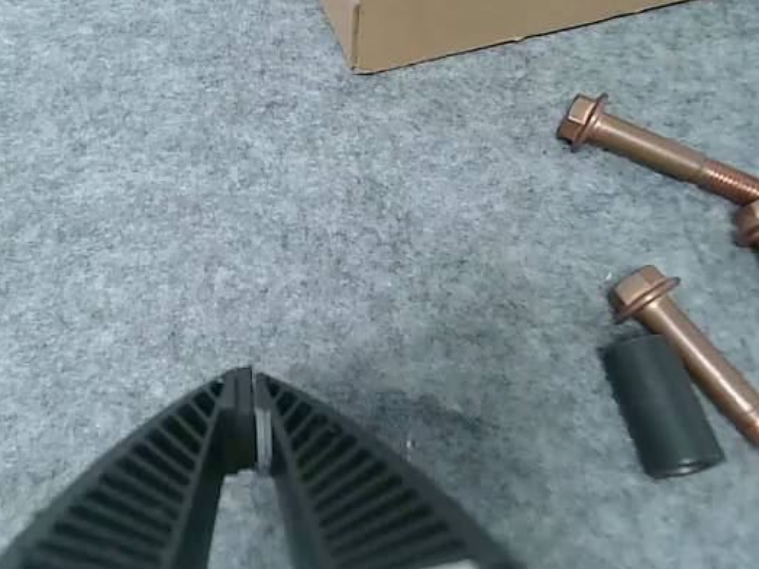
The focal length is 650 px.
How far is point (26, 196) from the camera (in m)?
0.23
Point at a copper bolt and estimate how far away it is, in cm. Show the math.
Location: (748, 217)
Endpoints: (746, 206), (746, 245)
Size in the image = 245 - 206 = 39 px
Real size ≈ 1.2 cm
Distance = focal length · real size / size in the image = 650 · 1.2 / 39 = 20.0 cm
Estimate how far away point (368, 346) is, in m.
0.19
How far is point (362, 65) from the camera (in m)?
0.24
